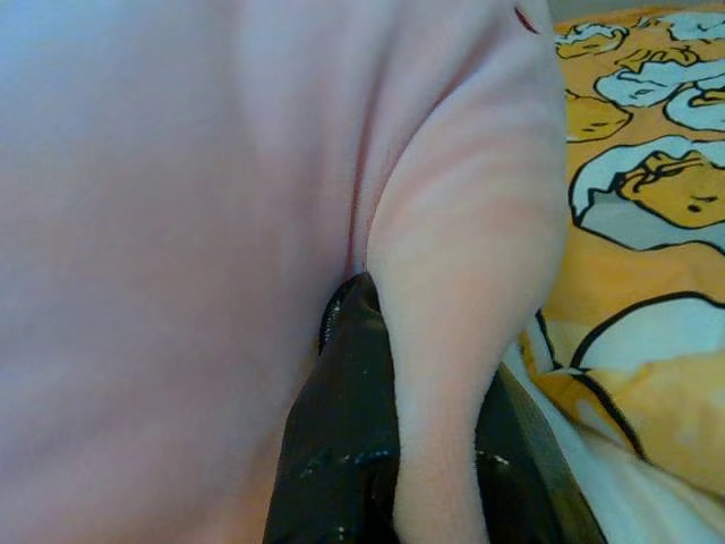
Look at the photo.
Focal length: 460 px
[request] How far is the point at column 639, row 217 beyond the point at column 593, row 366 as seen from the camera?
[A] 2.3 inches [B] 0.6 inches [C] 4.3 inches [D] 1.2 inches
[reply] [C] 4.3 inches
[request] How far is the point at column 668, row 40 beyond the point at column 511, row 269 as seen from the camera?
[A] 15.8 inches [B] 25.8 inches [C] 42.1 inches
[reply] [B] 25.8 inches
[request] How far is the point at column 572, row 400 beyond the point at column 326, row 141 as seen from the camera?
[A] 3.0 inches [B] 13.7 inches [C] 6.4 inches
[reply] [C] 6.4 inches
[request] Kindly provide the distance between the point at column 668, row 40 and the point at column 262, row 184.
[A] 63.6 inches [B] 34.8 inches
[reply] [B] 34.8 inches
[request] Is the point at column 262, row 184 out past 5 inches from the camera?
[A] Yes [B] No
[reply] [B] No
